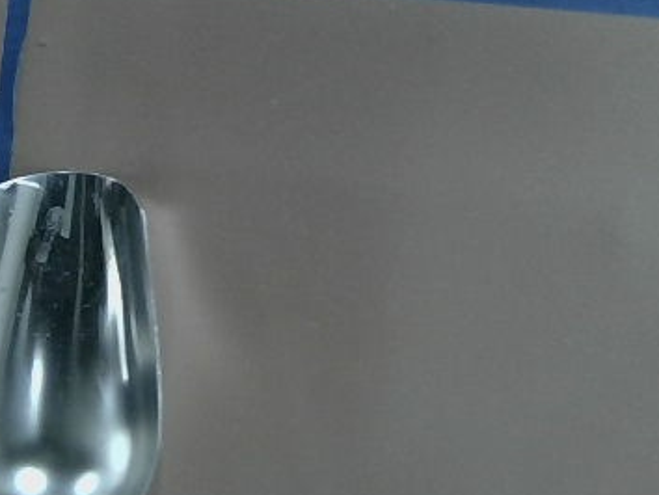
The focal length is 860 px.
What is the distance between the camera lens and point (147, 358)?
1.130ft

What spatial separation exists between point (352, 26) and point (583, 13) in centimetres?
8.9

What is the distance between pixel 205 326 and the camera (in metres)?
0.350

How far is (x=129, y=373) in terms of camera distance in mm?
338

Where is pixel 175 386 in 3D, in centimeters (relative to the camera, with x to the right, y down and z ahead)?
(-6.3, 5.7, 35.2)

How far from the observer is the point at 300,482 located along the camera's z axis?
0.354 m

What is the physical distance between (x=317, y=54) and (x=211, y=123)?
5.1 cm

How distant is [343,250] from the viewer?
34.7 cm

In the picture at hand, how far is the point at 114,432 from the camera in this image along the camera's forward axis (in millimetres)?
335

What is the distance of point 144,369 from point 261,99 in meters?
0.118

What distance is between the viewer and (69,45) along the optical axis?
34.3cm

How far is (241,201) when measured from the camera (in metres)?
0.347

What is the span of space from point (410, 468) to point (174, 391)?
99 mm

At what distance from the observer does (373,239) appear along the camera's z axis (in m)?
0.347

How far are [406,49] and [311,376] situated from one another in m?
0.136

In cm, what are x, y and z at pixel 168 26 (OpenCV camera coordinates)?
(-6.5, -9.0, 34.3)

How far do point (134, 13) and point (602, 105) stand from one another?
0.620 feet

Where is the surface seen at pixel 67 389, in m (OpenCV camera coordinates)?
(-0.101, 0.055, 0.329)
